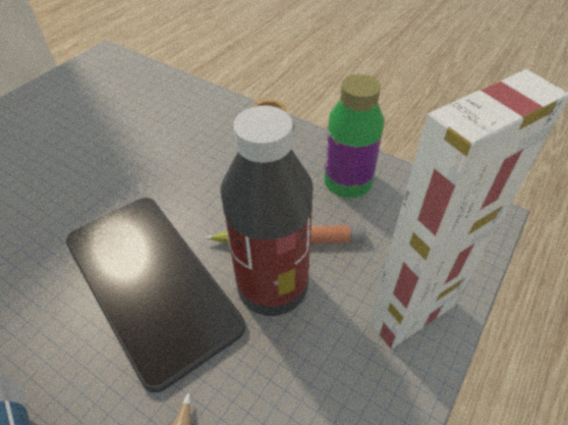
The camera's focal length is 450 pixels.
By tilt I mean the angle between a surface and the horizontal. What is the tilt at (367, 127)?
64 deg
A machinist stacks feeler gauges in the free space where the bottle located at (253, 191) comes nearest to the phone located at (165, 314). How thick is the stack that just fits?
0.3 inches
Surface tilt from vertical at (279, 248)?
0 deg
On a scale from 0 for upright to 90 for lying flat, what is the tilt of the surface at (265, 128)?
90 deg
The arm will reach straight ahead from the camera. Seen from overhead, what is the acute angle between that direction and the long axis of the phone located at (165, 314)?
36 deg
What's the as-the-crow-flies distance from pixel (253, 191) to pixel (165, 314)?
5.3 inches
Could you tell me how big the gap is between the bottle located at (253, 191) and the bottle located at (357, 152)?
3.2 inches
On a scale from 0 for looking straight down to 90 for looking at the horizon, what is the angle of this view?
40 deg
